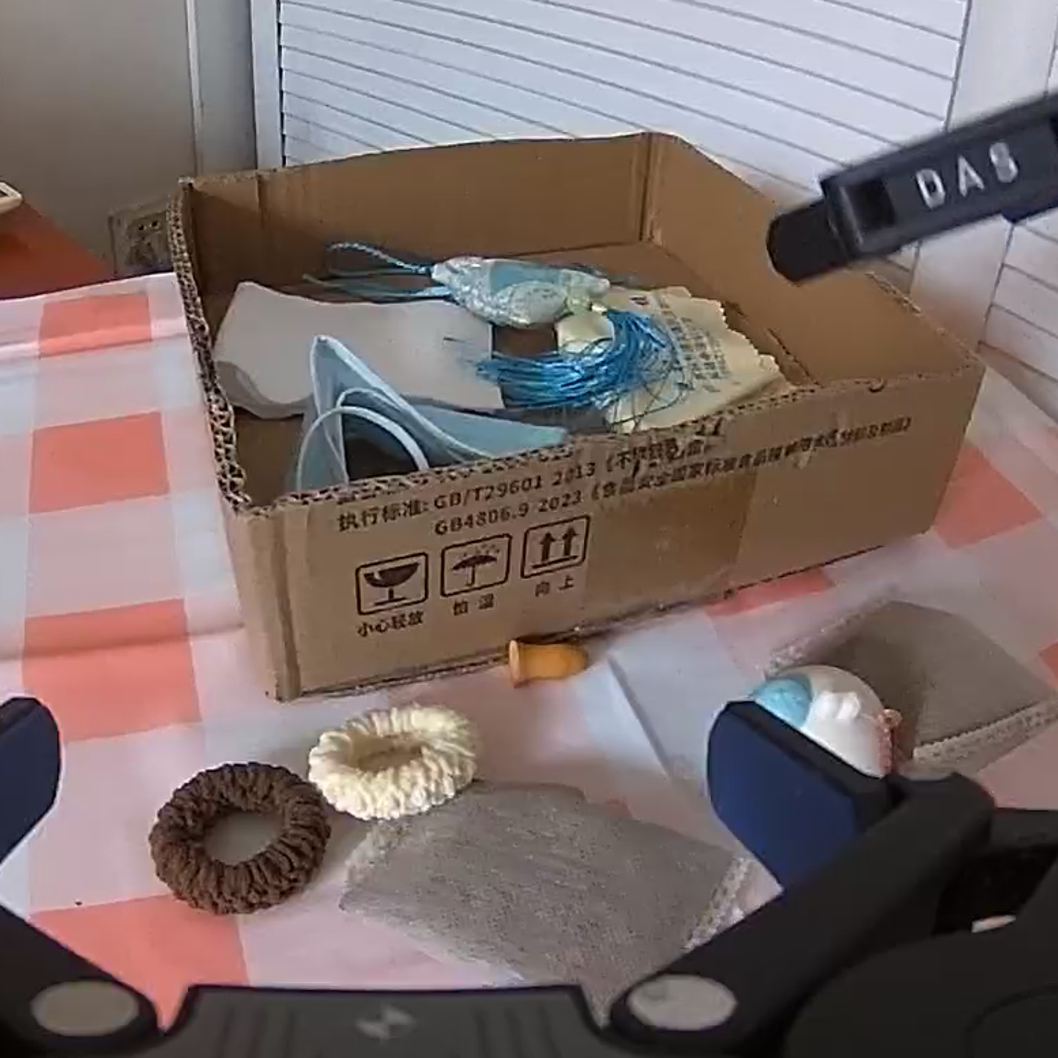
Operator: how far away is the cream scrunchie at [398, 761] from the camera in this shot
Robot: 10.4 in
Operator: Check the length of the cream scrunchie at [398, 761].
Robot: 1.8 in
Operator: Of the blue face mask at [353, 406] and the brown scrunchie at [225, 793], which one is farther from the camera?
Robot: the blue face mask
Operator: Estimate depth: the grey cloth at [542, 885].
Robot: 9.2 in
